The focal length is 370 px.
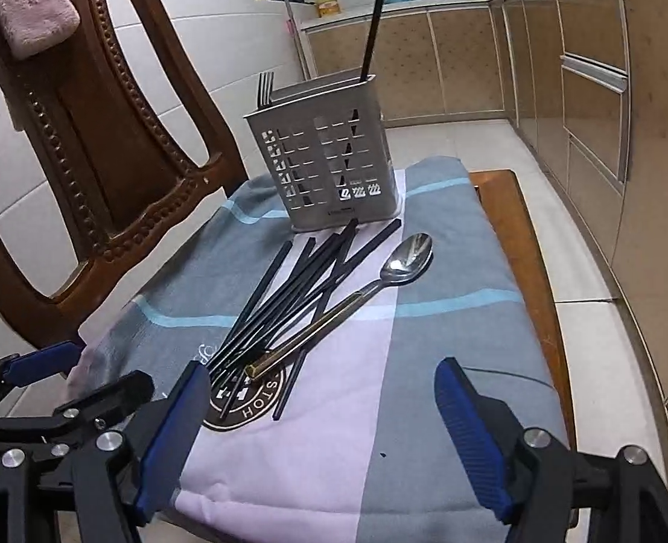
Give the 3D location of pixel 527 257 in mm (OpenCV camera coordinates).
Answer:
(177, -13, 307)

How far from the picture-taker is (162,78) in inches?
36.29

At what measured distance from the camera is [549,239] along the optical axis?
0.993 meters

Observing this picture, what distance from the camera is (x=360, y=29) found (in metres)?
1.899

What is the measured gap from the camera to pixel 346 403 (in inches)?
9.04

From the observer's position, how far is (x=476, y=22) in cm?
169.2

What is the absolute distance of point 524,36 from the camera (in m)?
1.141

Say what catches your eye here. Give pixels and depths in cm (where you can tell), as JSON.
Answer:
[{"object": "carved wooden chair", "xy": [89, 131], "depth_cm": 32.0}, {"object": "fork", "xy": [267, 85]}]

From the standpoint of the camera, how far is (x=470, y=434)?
0.080m

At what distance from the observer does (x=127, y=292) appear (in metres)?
0.838

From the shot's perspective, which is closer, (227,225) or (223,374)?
(223,374)

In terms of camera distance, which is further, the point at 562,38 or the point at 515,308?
the point at 562,38

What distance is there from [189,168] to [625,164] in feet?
2.726

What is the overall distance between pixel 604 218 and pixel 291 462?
937 millimetres

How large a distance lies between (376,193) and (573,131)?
865 millimetres

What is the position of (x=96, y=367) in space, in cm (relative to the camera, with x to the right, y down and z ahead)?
(-22.2, 9.0, 28.8)

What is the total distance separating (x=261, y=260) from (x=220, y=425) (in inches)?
8.67

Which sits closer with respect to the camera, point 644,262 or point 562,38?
point 644,262
